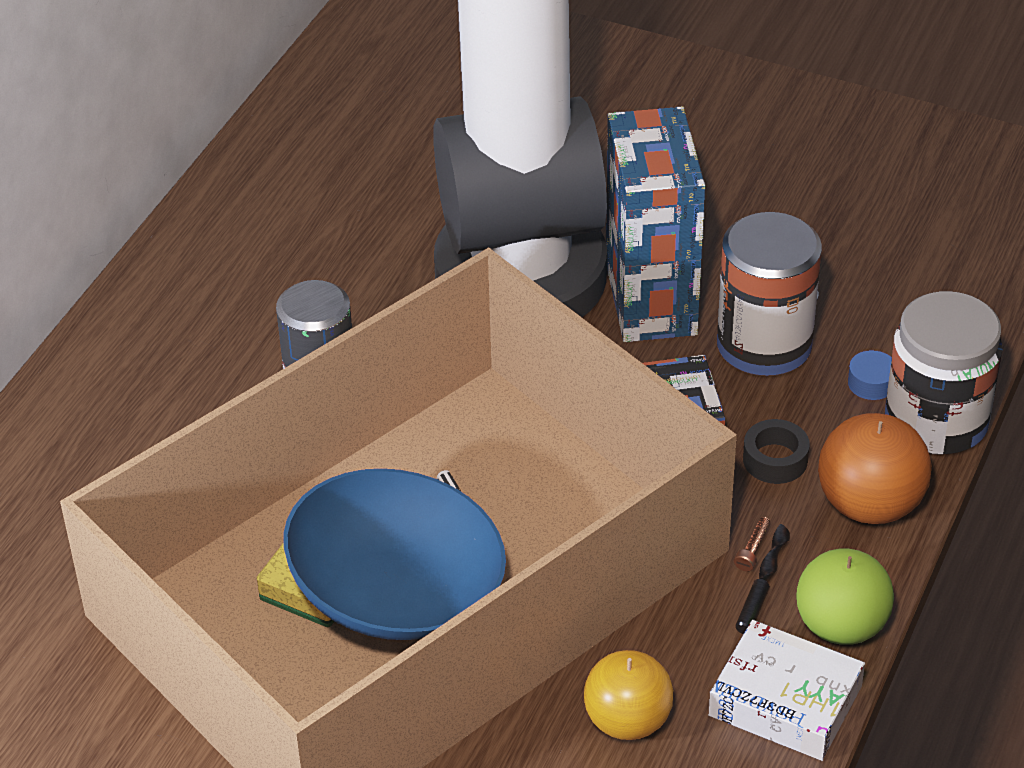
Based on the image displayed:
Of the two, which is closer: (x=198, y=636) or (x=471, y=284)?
(x=198, y=636)

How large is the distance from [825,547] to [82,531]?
52.8 cm

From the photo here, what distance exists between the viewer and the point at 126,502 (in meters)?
1.667

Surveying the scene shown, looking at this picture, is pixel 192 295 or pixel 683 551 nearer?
pixel 683 551

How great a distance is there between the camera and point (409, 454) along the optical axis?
5.956 feet

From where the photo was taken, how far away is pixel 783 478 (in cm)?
178.8

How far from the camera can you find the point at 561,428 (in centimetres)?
183.2

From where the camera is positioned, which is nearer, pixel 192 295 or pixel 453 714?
pixel 453 714

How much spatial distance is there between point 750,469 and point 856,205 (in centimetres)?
32.2

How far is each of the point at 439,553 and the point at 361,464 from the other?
0.126 m

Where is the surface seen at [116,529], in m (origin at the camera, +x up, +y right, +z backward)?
(-0.100, -0.273, -1.676)

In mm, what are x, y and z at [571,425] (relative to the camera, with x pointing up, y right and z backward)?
(-31, 45, -1825)

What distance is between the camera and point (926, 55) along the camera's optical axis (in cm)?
346.9

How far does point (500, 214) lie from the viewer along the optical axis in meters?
1.833

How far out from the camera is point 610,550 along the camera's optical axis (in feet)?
5.348

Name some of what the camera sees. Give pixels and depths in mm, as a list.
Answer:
- bowl (392, 551): 1715 mm

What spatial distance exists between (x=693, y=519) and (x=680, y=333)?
0.832 ft

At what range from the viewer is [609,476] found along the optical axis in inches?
70.71
